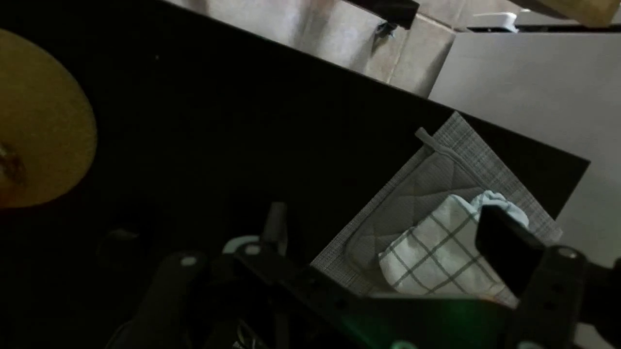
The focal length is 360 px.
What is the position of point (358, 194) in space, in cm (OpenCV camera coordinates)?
(5.9, 2.3, 45.6)

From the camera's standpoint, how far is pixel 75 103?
0.355 metres

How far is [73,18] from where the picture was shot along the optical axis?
0.336 m

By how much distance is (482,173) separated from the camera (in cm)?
47.4

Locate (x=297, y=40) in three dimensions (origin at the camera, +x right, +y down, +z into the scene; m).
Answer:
(-0.048, -0.418, 1.097)

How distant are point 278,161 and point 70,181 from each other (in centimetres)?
22.5

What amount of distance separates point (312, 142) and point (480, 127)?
0.216 m

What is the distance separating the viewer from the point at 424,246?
0.458 meters

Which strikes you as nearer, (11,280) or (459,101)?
(11,280)

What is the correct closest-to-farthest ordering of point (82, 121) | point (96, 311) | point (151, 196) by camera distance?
point (82, 121) < point (151, 196) < point (96, 311)

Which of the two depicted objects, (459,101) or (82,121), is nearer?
(82,121)

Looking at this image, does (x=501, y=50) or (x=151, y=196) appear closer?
(x=151, y=196)

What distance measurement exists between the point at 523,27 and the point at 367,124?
0.799 m

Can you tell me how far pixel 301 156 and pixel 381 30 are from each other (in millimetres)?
826

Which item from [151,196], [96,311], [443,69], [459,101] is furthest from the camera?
[443,69]

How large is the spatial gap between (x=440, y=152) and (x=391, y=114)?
8.2cm

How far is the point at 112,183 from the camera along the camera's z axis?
0.400m

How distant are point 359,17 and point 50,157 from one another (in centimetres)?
96.5

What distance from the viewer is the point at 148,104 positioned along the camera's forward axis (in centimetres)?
37.5

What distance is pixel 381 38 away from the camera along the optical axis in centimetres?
113.9

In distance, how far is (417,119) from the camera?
43.2cm

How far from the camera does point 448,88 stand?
1131 mm

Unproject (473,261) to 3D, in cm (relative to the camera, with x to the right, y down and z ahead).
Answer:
(19.4, 10.3, 43.0)
